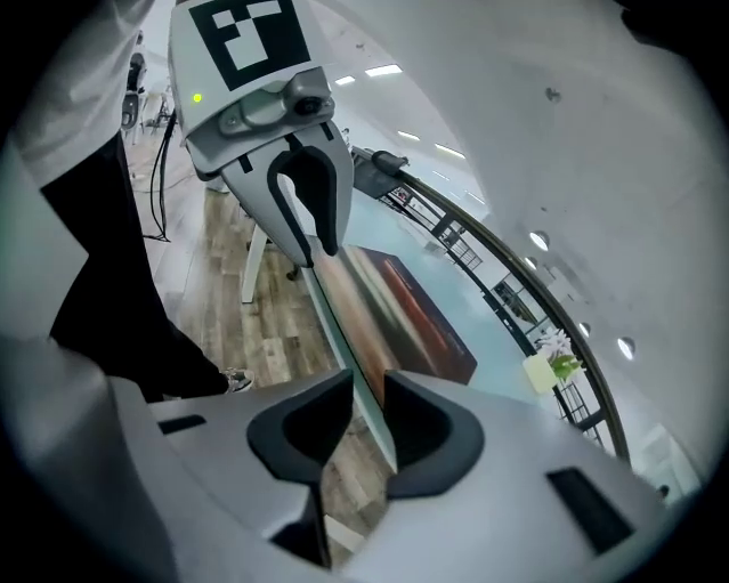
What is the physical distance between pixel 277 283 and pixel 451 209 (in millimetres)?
1213

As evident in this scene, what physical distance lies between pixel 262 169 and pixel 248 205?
0.99 inches

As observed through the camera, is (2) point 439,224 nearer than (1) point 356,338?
No

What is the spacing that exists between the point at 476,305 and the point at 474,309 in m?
0.081

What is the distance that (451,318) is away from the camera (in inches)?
11.03

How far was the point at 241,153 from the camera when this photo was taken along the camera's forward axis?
0.241ft

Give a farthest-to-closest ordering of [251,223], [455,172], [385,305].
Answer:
[455,172]
[251,223]
[385,305]

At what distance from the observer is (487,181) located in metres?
2.980

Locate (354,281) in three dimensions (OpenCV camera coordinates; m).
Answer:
(-0.011, -0.011, 0.190)

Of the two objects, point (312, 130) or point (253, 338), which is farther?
point (253, 338)

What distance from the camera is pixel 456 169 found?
4.411 metres

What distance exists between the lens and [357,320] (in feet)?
0.500

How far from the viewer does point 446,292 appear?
0.372 m

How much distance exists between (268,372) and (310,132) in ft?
3.009

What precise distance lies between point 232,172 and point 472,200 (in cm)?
621.8

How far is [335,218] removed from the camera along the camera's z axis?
139 millimetres

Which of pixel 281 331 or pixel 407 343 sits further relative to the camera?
pixel 281 331

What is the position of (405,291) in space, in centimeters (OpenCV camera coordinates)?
(5.9, 0.0, 24.5)

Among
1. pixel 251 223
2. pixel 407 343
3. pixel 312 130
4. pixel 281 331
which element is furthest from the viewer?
pixel 251 223

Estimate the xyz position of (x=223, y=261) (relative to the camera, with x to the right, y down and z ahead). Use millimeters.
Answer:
(-916, -185, 931)

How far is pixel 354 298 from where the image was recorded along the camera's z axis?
171 mm

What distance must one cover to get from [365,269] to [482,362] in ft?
0.790

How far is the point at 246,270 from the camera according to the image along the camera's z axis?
2.478 feet
